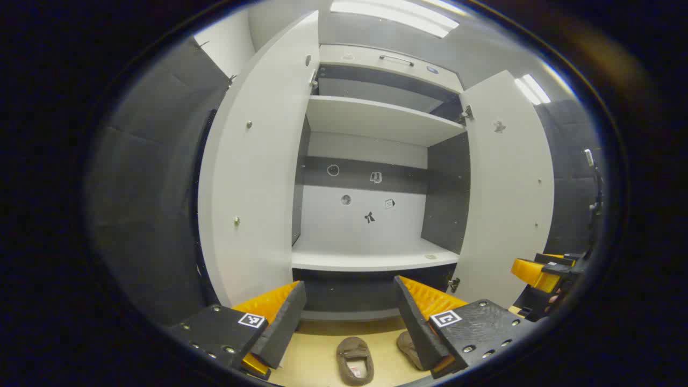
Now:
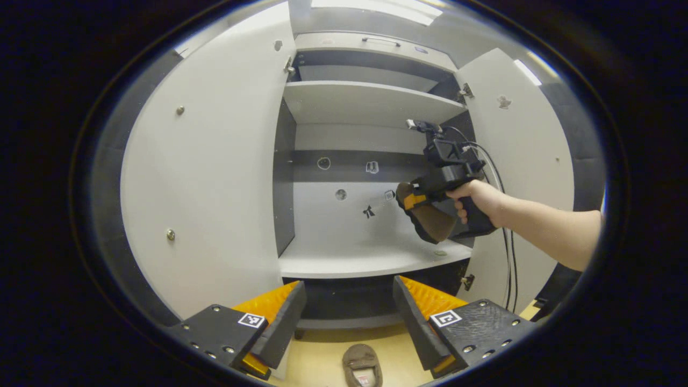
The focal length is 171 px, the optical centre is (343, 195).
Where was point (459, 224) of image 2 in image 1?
[450, 233]
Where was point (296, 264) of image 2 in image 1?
[305, 257]
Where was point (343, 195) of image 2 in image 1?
[348, 201]
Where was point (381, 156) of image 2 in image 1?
[385, 167]
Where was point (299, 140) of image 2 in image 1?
[311, 147]
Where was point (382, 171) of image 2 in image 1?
[385, 181]
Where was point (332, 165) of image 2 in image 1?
[341, 173]
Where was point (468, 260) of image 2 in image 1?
[455, 265]
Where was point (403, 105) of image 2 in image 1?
[409, 123]
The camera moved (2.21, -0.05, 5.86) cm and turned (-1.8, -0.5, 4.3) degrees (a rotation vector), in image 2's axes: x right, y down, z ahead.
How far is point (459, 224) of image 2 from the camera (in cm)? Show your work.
In image 1: (450, 233)
Lens distortion: too large to triangulate
Estimated depth ≈ 37.1 cm
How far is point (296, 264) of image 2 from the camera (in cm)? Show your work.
In image 1: (305, 257)
Lens distortion: too large to triangulate
Estimated depth ≈ 32.0 cm
